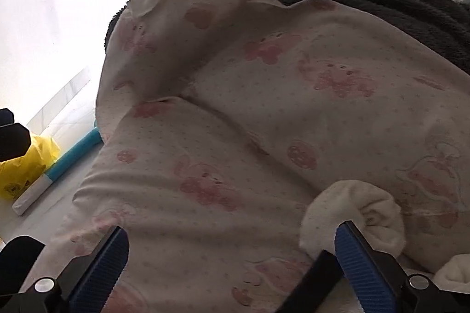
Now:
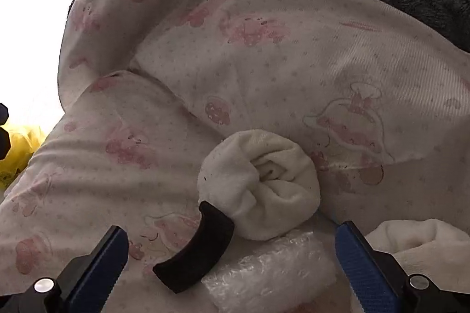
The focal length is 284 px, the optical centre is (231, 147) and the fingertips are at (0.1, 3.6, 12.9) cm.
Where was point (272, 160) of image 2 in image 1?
[375, 209]
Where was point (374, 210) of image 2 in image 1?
[445, 246]
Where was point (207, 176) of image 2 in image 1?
[320, 225]
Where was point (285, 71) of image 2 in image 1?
[379, 127]
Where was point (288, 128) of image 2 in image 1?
[380, 178]
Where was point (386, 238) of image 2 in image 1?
[458, 269]
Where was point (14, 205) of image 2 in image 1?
[78, 247]
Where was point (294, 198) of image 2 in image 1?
[393, 242]
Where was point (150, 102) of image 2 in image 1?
[212, 135]
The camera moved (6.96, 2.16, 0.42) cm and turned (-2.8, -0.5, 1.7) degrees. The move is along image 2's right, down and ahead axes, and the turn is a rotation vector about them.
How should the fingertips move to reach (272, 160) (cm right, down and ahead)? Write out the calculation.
Match in image 1: (375, 209)
Lens distortion: too large to triangulate
Depth by eye ~ 15.2 cm
Right of the camera = (x - centre x) * depth / focal length = (272 - 231) * 15.2 / 284 = 2.2 cm
Down from the camera = (y - centre y) * depth / focal length = (160 - 147) * 15.2 / 284 = 0.7 cm
From the fingertips = (right, down, depth) - fingertips = (2.2, 0.7, 15.2) - (0.1, 3.6, 12.9) = (2.1, -2.9, 2.3) cm
Between the fingers? no
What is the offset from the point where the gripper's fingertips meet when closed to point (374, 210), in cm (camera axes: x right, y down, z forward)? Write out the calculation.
Match in image 1: (445, 246)
Lens distortion: too large to triangulate
Depth by eye ~ 13.9 cm
Right of the camera ~ 7.9 cm
Down from the camera ~ 3.5 cm
From the fingertips = (right, down, depth) - fingertips = (7.9, 3.5, 13.9) - (0.1, 3.6, 12.9) = (7.8, -0.1, 1.0) cm
Between the fingers? no
